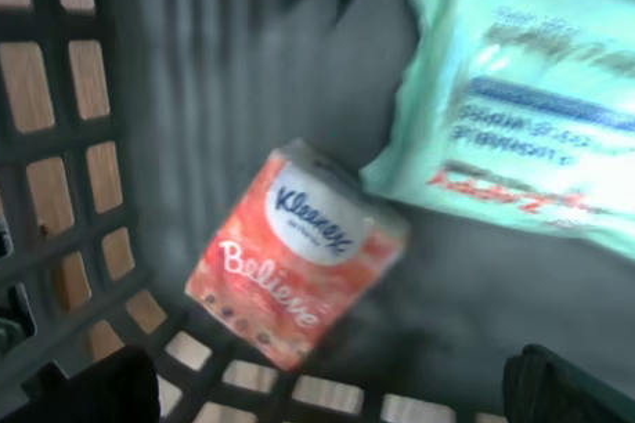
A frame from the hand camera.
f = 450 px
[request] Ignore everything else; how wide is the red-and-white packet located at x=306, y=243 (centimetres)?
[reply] 5.4 centimeters.
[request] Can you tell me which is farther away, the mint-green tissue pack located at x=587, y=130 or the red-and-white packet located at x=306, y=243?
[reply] The red-and-white packet.
